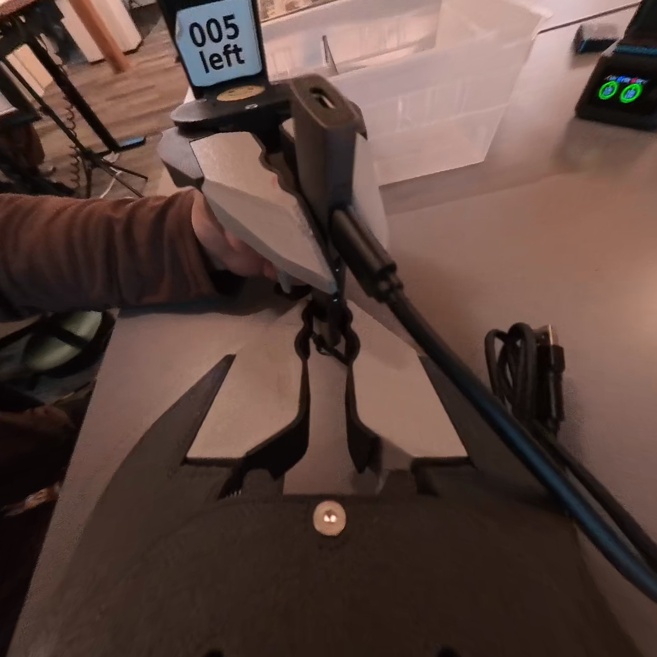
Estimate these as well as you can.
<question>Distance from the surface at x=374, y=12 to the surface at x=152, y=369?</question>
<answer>0.452 metres</answer>
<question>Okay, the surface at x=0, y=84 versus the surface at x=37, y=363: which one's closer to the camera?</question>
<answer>The surface at x=0, y=84</answer>
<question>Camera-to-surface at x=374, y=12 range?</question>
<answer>0.317 metres</answer>
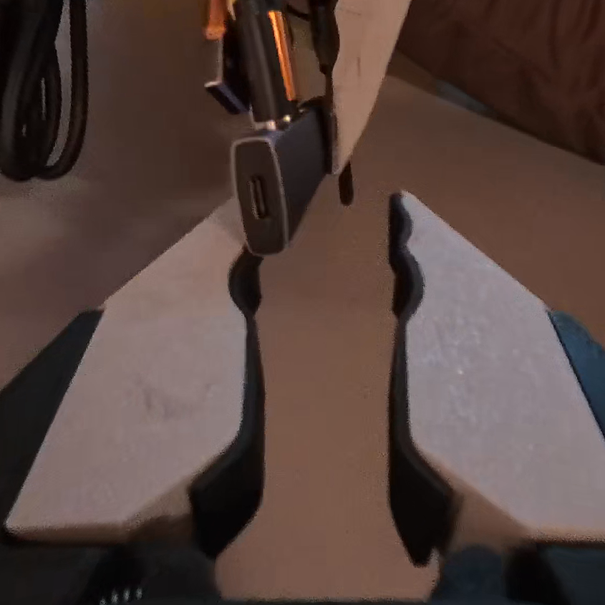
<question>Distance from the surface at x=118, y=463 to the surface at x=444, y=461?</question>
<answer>0.040 metres</answer>
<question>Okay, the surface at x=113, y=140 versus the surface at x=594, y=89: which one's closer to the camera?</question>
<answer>The surface at x=113, y=140</answer>
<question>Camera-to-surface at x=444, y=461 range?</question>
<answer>0.072 metres</answer>
